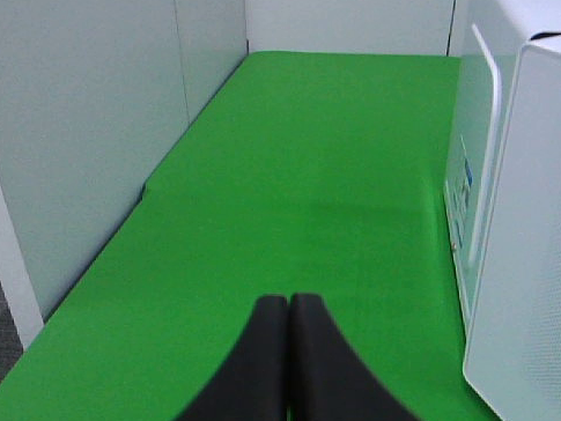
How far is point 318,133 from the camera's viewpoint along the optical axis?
772 millimetres

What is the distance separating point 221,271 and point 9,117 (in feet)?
0.72

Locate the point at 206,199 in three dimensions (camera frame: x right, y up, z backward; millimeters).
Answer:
(-83, 12, -643)

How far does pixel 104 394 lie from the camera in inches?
16.72

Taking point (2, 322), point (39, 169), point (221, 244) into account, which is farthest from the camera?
point (2, 322)

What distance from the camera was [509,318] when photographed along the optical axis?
335mm

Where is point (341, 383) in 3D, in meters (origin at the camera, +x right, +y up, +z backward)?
(0.009, -0.025, -0.084)

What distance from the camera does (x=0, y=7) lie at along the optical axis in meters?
0.41

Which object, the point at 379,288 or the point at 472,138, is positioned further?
the point at 379,288

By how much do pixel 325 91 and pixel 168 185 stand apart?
33.6cm

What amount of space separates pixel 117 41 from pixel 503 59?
396mm

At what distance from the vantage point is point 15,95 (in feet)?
1.42

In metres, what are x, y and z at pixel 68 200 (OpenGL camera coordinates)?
(-0.192, 0.009, -0.524)

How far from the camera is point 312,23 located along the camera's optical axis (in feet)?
3.27

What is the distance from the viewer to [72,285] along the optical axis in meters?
0.54

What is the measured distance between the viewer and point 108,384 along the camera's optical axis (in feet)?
1.42

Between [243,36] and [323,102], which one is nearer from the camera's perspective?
[323,102]

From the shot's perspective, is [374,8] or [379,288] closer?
[379,288]

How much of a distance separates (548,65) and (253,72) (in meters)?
0.77

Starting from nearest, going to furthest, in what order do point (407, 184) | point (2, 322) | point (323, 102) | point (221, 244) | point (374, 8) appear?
point (221, 244) → point (407, 184) → point (323, 102) → point (374, 8) → point (2, 322)

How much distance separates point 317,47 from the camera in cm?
102.0

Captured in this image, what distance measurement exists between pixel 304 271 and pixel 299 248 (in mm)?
35

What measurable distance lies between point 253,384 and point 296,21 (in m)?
0.98
